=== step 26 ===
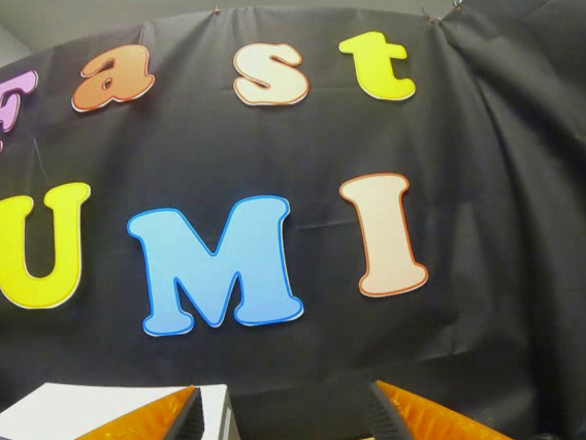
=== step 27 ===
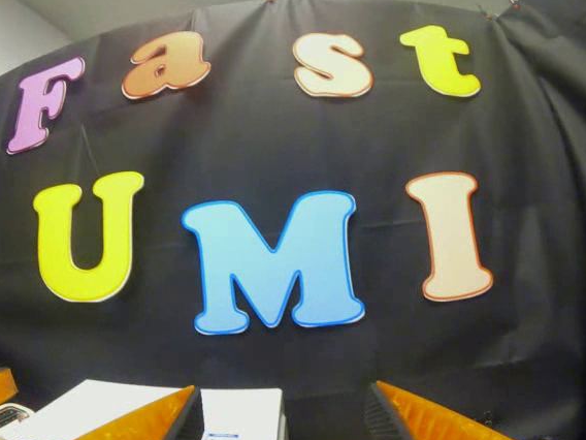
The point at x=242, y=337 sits 23 in from the camera.
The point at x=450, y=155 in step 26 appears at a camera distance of 29 in.
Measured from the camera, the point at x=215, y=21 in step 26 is 30 in away.
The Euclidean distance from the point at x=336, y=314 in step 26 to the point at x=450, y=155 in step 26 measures 20 in.
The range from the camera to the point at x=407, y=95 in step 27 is 27 in.
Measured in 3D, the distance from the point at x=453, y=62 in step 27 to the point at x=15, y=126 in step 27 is 48 in.
